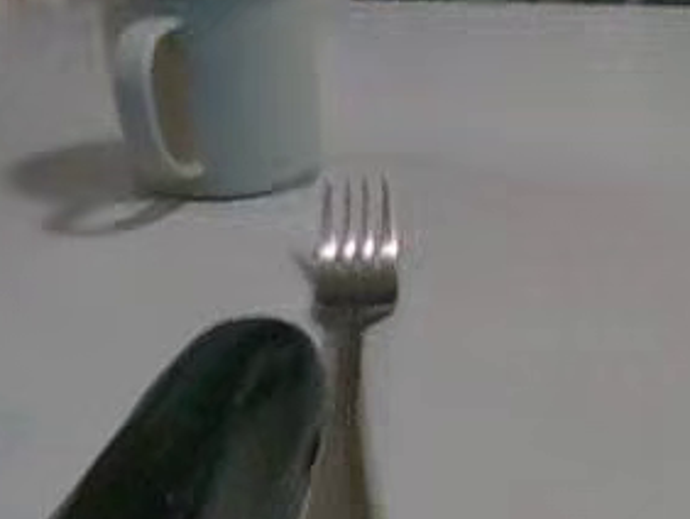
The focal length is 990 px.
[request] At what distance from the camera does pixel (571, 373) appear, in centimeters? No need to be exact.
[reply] 24 centimeters or so.
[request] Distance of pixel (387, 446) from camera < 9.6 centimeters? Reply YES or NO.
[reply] NO
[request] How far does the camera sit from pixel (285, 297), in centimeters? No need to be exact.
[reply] Maybe 29 centimeters.
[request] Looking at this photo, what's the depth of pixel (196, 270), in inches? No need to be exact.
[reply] Its depth is about 12 inches.
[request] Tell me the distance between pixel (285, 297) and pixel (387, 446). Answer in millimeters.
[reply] Straight line: 79 millimeters.
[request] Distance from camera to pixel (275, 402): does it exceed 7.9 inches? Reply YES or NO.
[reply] NO
